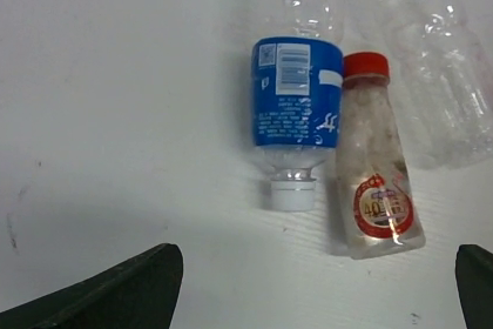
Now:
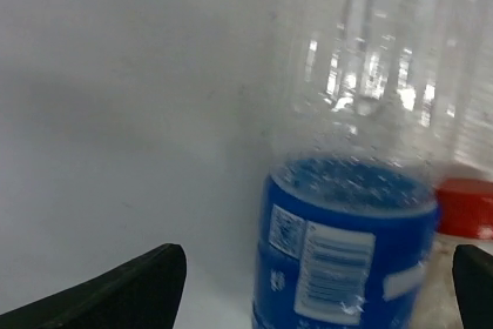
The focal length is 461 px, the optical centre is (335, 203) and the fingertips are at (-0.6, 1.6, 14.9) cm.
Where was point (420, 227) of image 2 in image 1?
[333, 49]
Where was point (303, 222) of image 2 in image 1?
[275, 45]
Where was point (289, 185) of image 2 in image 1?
[266, 37]
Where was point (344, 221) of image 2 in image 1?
[294, 40]
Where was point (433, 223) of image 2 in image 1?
[341, 53]
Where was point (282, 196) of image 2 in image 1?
[263, 40]
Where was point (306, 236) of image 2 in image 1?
[277, 51]
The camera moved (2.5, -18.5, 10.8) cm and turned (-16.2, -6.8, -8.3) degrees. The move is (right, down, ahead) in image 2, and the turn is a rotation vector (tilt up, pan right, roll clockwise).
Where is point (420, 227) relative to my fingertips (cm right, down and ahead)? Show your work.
Match in image 1: (333, 49)
Lens distortion: small
Corrected for the turn = (333, 49) rotated by (16.2, 6.8, 8.3) degrees = (429, -112)
Shift in y = -112 - 227 = -339 px
Pixels from centre = -112 - 203 = -315 px
Depth = (focal length * move down - pixels from centre * move ahead) / shift = (461 * (-18.5) - (-315) * 10.8) / (-339) = (-8528.5 - (-3402)) / (-339) = -5126.5 / (-339) = 15.1 cm
Right of the camera = (x - centre x) * depth / focal length = (420 - 335) * 15.1 / 461 = 2.8 cm
Down from the camera = (y - centre y) * depth / focal length = (227 - 203) * 15.1 / 461 = 0.8 cm
From the fingertips = (right, down, depth) - fingertips = (2.8, 0.8, 15.1) - (-0.6, 1.6, 14.9) = (3.4, -0.8, 0.2) cm
Is that point where the fingertips would close? maybe
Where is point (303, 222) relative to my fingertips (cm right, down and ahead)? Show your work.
Match in image 1: (275, 45)
Lens distortion: small
Corrected for the turn = (275, 45) rotated by (16.2, 6.8, 8.3) degrees = (363, -124)
Shift in y = -124 - 222 = -346 px
Pixels from centre = -124 - 203 = -327 px
Depth = (focal length * move down - pixels from centre * move ahead) / shift = (461 * (-18.5) - (-327) * 10.8) / (-346) = (-8528.5 - (-3531.6)) / (-346) = -4996.9 / (-346) = 14.4 cm
Right of the camera = (x - centre x) * depth / focal length = (303 - 335) * 14.4 / 461 = -1.0 cm
Down from the camera = (y - centre y) * depth / focal length = (222 - 203) * 14.4 / 461 = 0.6 cm
From the fingertips = (right, down, depth) - fingertips = (-1.0, 0.6, 14.4) - (-0.6, 1.6, 14.9) = (-0.4, -1.0, -0.5) cm
Is that point where the fingertips would close? maybe
